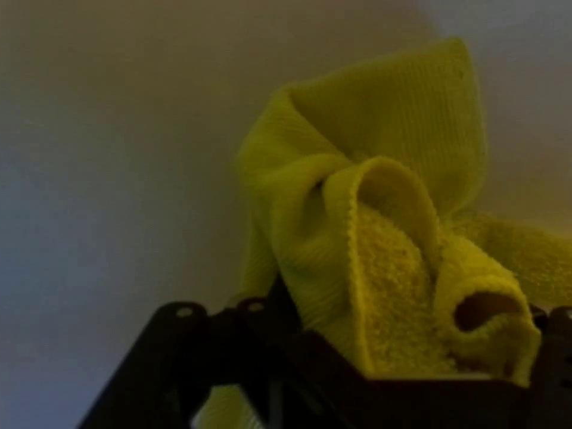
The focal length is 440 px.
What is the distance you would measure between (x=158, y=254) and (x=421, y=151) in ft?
0.363

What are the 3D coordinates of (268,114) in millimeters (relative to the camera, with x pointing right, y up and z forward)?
(-6, 36, 160)

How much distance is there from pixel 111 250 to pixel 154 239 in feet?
0.064

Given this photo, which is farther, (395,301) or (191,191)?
(191,191)

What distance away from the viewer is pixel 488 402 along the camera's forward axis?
0.088 m

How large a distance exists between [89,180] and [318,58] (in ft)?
0.336

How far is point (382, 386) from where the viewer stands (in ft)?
0.300

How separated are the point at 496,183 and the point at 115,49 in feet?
0.491

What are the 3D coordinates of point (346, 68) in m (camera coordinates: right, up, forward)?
(0.022, 0.053, 0.158)

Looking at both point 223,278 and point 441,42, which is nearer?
point 441,42

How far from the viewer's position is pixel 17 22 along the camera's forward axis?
16.6 centimetres

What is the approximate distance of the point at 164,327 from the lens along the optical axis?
11.0cm

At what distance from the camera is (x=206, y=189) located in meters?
0.173

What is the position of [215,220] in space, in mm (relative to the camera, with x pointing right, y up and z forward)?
(-28, -2, 176)

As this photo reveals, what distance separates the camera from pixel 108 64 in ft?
0.544

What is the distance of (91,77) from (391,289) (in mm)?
135

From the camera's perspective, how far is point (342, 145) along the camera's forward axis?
6.34 inches

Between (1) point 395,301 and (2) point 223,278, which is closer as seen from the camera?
(1) point 395,301

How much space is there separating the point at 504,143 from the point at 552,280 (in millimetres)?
51

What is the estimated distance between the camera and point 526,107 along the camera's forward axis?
15.1cm

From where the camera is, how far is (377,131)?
6.20 inches
